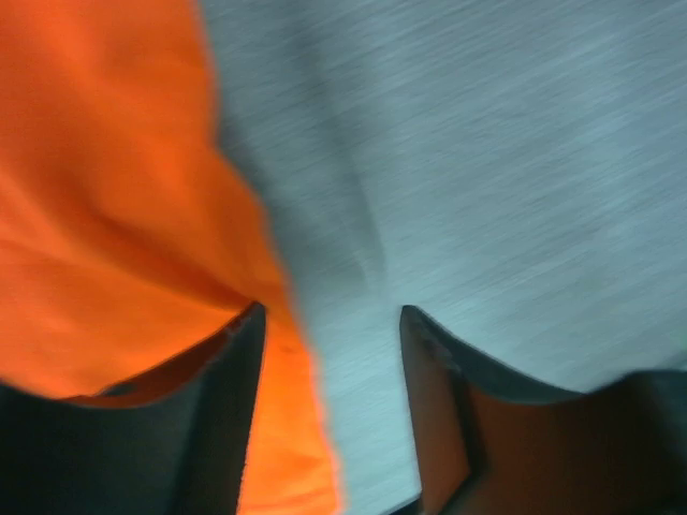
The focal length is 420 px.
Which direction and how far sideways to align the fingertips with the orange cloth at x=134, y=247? 6.5 centimetres to the left
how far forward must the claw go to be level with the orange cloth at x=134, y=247 0.9 centimetres
